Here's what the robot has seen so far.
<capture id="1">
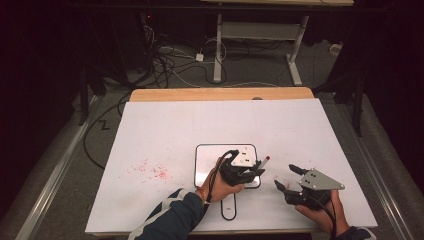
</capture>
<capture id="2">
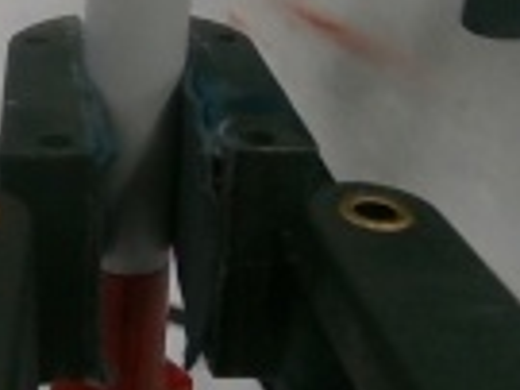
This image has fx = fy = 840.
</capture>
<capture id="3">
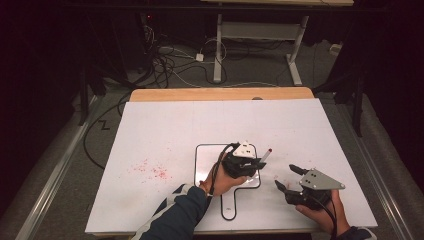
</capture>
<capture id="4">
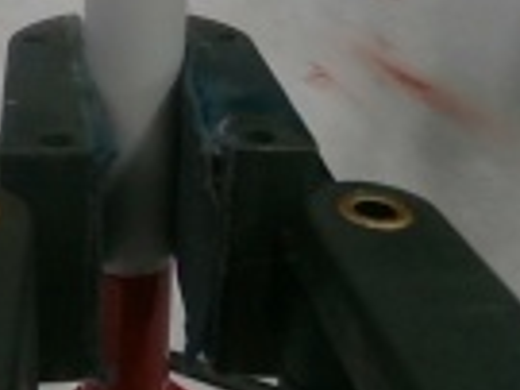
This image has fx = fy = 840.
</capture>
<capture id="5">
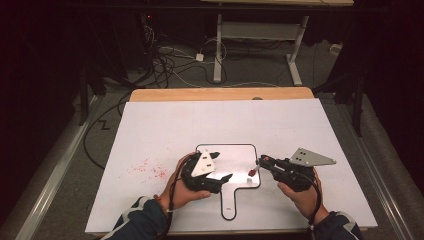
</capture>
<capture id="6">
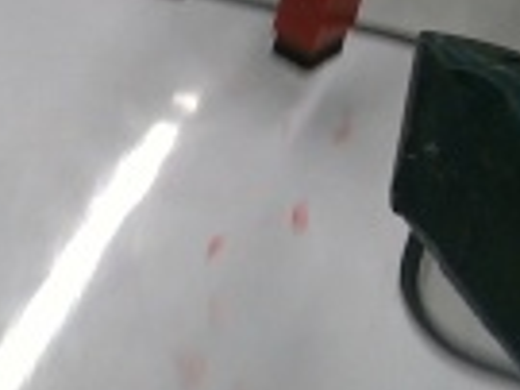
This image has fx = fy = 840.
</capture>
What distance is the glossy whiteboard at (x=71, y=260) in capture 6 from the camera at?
18.4 cm
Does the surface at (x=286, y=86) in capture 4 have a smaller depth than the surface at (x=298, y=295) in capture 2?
no
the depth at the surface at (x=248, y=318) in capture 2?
7.5 cm
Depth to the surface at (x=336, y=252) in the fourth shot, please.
6.2 cm
